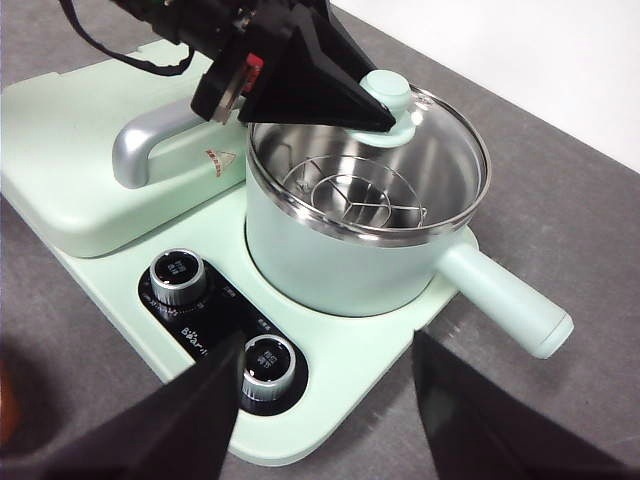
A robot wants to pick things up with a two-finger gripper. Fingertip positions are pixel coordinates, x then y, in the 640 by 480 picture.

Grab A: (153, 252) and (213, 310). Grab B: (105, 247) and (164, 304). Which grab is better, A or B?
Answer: A

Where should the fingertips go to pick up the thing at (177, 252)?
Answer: [[150, 259], [204, 304]]

